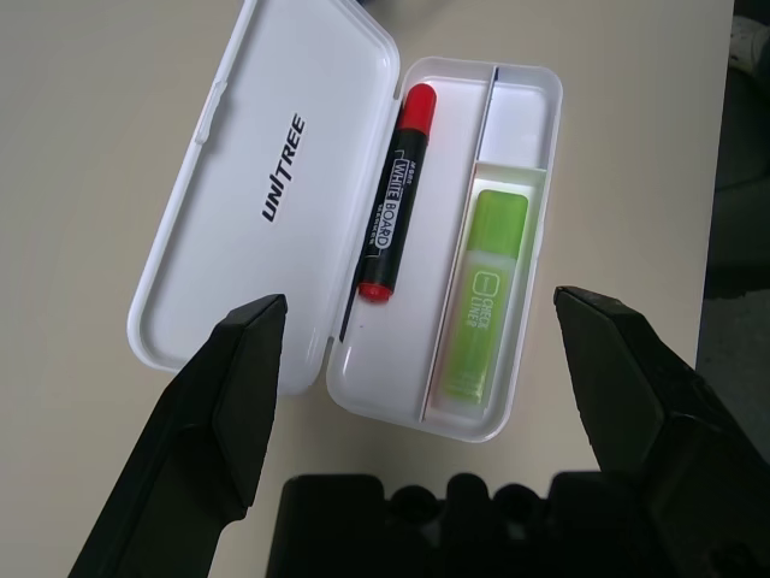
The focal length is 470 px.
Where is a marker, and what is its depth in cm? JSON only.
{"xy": [394, 201], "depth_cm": 24.0}
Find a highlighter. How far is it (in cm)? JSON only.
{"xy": [474, 324], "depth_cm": 22.1}
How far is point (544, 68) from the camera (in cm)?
26.3
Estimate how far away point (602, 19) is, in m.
0.277
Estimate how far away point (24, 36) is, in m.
0.328
